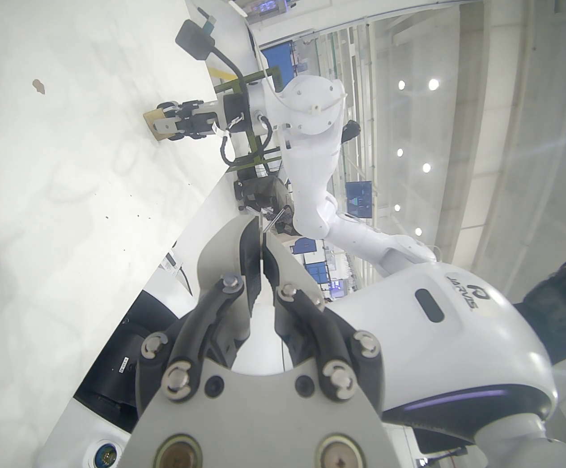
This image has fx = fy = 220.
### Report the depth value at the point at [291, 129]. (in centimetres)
32.9

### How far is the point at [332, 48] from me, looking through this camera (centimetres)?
428.2

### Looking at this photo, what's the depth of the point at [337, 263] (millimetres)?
4877

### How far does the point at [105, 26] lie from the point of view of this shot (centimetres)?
25.6

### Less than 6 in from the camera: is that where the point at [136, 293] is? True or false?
false

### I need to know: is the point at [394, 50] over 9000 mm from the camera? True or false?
false

